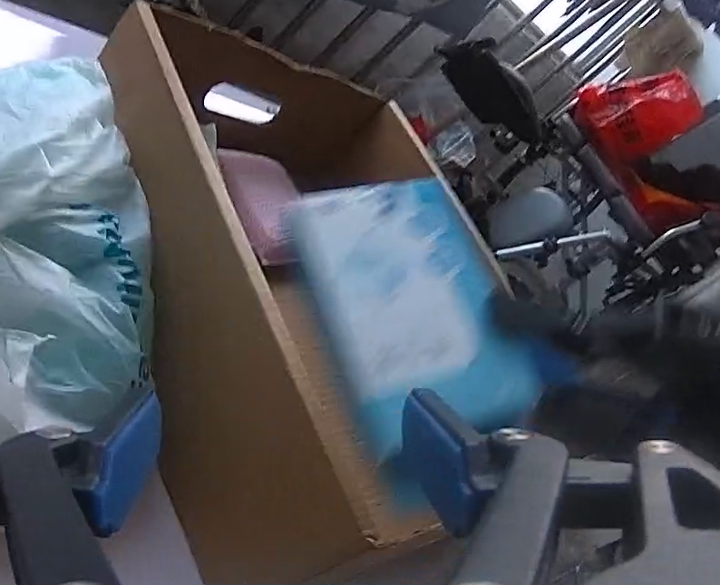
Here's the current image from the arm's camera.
Judging from the image, how far is the spot at pixel [51, 346] from the spot at pixel [275, 73]? Use a full sentence. In the real scene, the spot at pixel [51, 346] and the spot at pixel [275, 73] are separated by 0.332 meters, point to point.
Determine whether the spot at pixel [275, 73] or the spot at pixel [230, 482] is closer to the camera. Use a full sentence. For the spot at pixel [275, 73] versus the spot at pixel [230, 482], closer to the camera is the spot at pixel [230, 482].
What is the depth value of the spot at pixel [704, 64]? Use a full sentence. The distance between the lens and the spot at pixel [704, 64] is 2.055 meters.
Looking at this photo, is the spot at pixel [228, 542] or the spot at pixel [638, 85] farther from where the picture was taken? Use a full sentence. In this photo, of the spot at pixel [228, 542] and the spot at pixel [638, 85], the more distant one is the spot at pixel [638, 85].
Looking at this photo, what's the depth of the spot at pixel [51, 346]? Use a full sentence. The distance from the camera to the spot at pixel [51, 346] is 0.267 meters.
Tell me the distance from the camera to the spot at pixel [323, 148]. Use a full sentence. The depth of the spot at pixel [323, 148] is 0.626 meters.
